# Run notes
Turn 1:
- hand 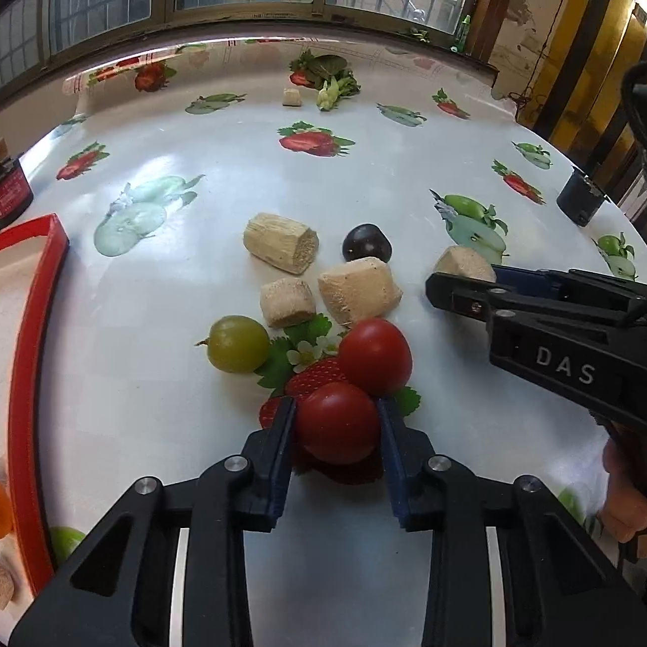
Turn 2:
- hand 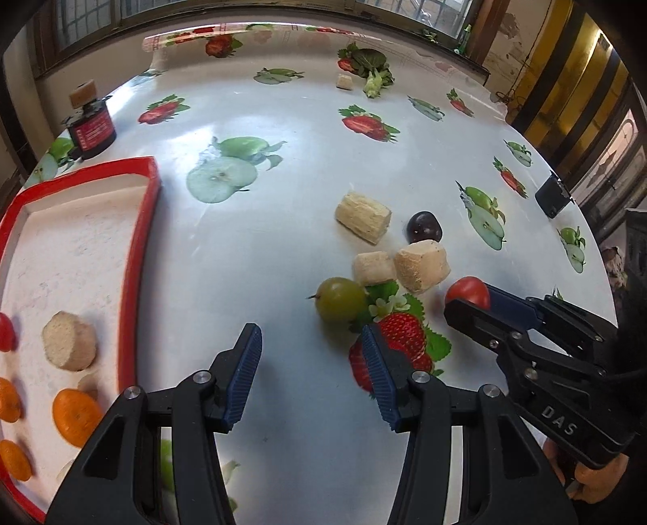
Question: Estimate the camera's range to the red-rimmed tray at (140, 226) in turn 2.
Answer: 12.5 cm

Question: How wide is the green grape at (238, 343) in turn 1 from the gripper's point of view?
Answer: 2.8 cm

